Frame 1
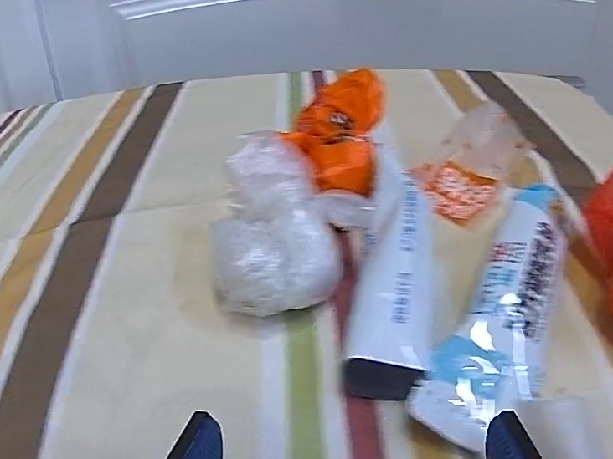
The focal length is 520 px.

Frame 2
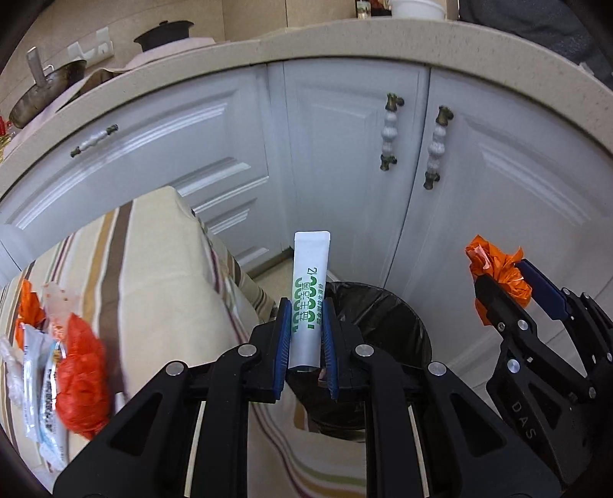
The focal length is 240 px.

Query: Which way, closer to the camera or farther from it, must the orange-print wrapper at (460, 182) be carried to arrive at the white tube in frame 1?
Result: closer
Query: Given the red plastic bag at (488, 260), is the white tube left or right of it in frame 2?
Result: left
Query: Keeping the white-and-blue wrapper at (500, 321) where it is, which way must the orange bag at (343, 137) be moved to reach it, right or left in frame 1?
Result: right
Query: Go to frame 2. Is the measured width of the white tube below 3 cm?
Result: yes
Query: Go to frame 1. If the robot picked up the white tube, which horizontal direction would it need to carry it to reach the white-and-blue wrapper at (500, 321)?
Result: right
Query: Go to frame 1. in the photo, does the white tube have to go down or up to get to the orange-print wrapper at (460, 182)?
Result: up
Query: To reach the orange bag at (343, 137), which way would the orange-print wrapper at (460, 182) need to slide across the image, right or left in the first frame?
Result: left
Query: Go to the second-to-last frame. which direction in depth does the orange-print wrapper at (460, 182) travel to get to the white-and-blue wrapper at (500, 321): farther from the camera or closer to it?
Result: closer
